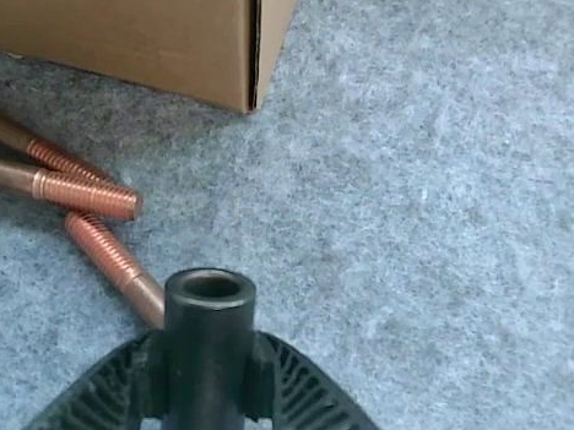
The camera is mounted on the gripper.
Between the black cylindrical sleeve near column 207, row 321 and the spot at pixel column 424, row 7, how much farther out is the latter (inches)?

Around 3.4 inches.

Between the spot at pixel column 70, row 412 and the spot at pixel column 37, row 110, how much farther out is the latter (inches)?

Around 3.1 inches.

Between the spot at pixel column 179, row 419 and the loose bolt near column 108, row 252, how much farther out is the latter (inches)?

Around 1.5 inches.

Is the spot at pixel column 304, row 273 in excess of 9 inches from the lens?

No.

